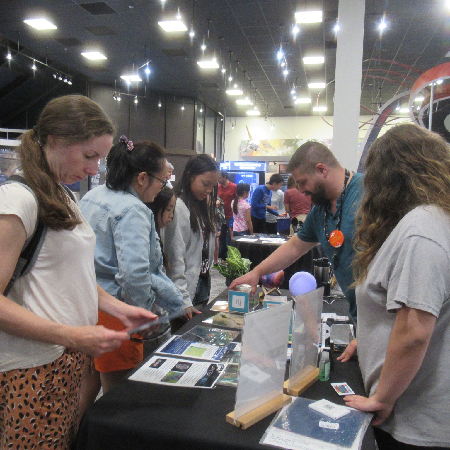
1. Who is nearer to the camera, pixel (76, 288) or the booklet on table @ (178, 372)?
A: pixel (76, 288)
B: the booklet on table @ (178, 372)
A: pixel (76, 288)
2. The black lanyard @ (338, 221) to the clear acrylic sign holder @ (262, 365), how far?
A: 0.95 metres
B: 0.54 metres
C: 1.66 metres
A: 0.95 metres
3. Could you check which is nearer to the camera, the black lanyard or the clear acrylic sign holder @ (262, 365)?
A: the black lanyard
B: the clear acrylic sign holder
B: the clear acrylic sign holder
